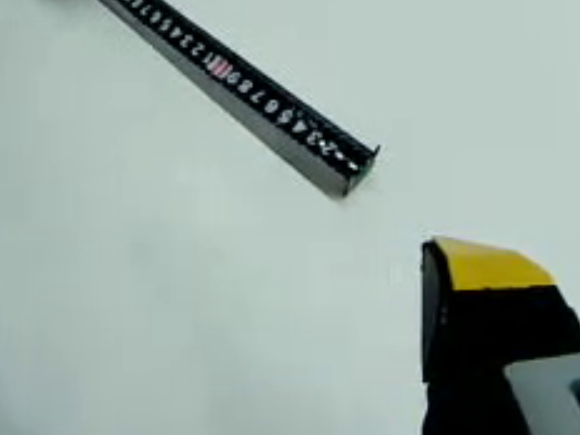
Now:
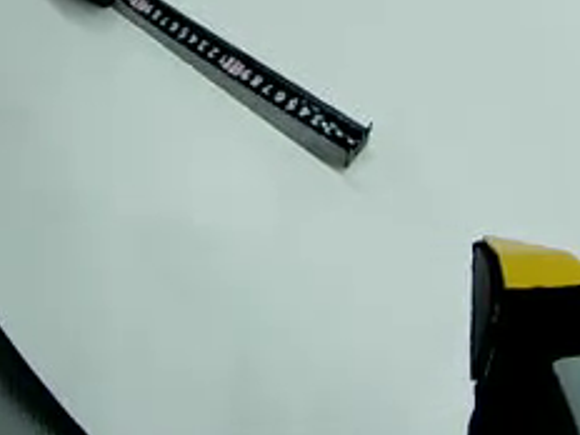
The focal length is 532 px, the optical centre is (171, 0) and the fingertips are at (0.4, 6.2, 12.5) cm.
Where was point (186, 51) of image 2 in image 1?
[167, 46]
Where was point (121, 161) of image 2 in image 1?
[82, 169]
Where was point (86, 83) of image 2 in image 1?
[57, 76]
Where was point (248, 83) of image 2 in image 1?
[235, 88]
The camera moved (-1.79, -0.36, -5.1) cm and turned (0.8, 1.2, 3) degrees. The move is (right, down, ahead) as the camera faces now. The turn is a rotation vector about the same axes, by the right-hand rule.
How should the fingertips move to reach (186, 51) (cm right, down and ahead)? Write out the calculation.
In image 1: (167, 46)
Lens distortion: small
With the camera's turn undone = (167, 46) rotated by (-0.8, -1.2, -3) degrees = (158, 54)
Shift in x = 158 - 186 = -28 px
Pixels from centre = 158 - 171 = -13 px
Depth = (focal length * move right - pixels from centre * move ahead) / shift = (532 * (-1.79) - (-13) * (-5.1)) / (-28) = (-952.28 - 66.3) / (-28) = -1018.58 / (-28) = 36.4 cm
Right of the camera = (x - centre x) * depth / focal length = (186 - 171) * 36.4 / 532 = 1.0 cm
Down from the camera = (y - centre y) * depth / focal length = (51 - 0) * 36.4 / 532 = 3.5 cm
Offset = (right, down, depth) - fingertips = (1.0, 3.5, 36.4) - (0.4, 6.2, 12.5) = (0.6, -2.7, 23.9) cm
Would the fingertips close on that exact spot? no
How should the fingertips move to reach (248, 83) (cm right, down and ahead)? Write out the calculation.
In image 1: (235, 88)
Lens distortion: small
With the camera's turn undone = (235, 88) rotated by (-0.8, -1.2, -3) degrees = (229, 92)
Shift in x = 229 - 248 = -19 px
Pixels from centre = 229 - 171 = 58 px
Depth = (focal length * move right - pixels from centre * move ahead) / shift = (532 * (-1.79) - 58 * (-5.1)) / (-19) = (-952.28 - (-295.8)) / (-19) = -656.48 / (-19) = 34.6 cm
Right of the camera: about 5.1 cm
Down from the camera: about 5.5 cm
Offset = (right, down, depth) - fingertips = (5.1, 5.5, 34.6) - (0.4, 6.2, 12.5) = (4.7, -0.7, 22.1) cm
Would the fingertips close on that exact spot? no
